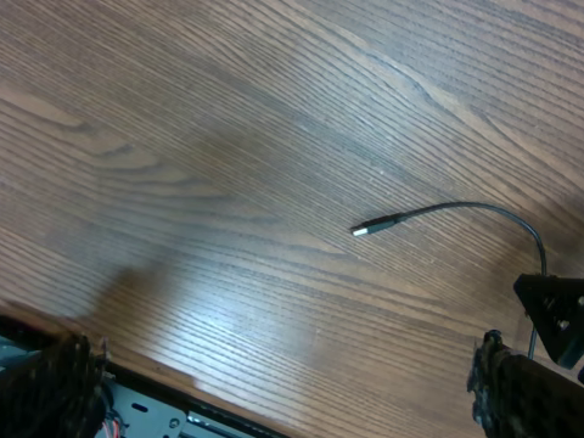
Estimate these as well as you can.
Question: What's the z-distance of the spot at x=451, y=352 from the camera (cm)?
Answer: 39.5

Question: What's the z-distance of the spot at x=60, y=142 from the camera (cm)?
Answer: 33.1

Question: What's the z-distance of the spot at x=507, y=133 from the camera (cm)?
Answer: 34.1

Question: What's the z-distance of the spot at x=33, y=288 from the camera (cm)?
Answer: 36.4

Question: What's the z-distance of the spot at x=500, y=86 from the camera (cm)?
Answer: 33.1

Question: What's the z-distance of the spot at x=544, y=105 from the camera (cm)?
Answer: 33.6

